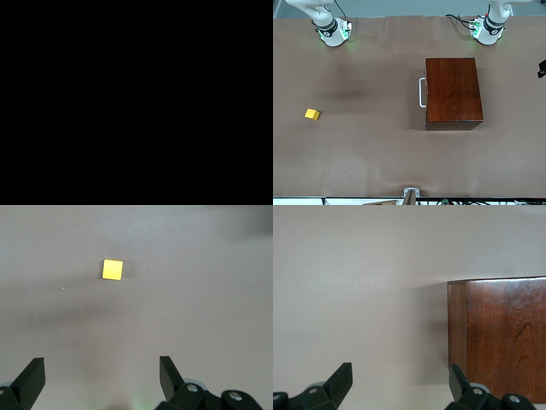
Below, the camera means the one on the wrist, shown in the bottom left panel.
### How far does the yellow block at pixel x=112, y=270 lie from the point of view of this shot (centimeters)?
52

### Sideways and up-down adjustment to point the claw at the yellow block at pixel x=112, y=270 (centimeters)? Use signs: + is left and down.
[-1, -7]

